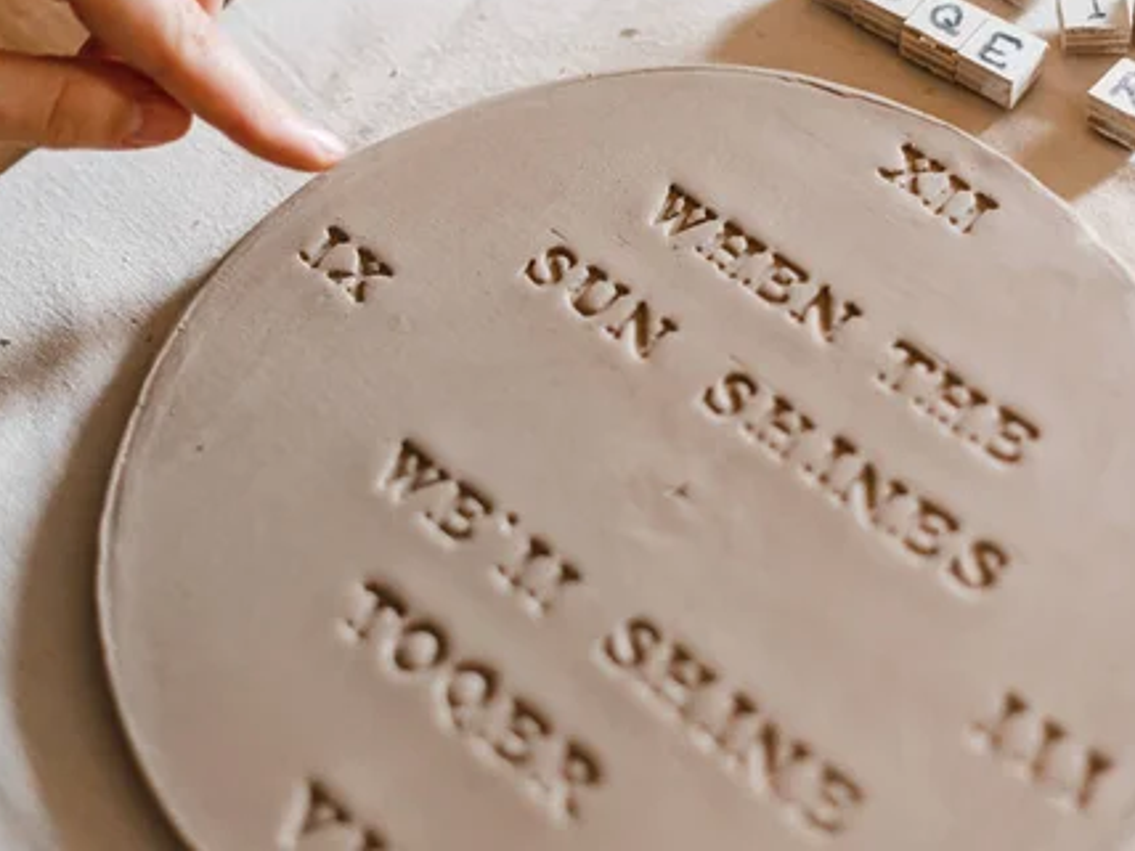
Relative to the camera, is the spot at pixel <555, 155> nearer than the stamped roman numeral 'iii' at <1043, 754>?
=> no
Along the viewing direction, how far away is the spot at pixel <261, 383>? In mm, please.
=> Somewhere near 601 millimetres.
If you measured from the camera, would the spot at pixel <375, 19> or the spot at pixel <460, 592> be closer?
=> The spot at pixel <460, 592>, by the look of it.
